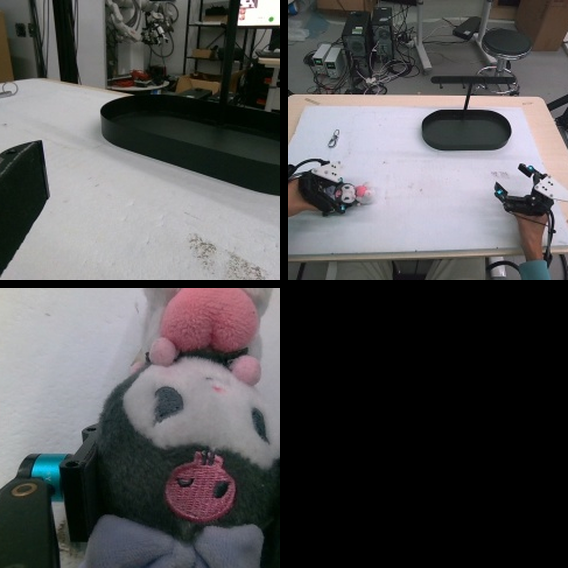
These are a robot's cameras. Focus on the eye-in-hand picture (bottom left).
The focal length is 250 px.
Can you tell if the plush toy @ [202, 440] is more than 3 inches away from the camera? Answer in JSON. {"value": false}
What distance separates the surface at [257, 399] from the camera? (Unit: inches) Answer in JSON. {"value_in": 2.6}
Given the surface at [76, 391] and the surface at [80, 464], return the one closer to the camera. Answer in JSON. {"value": "surface at [80, 464]"}
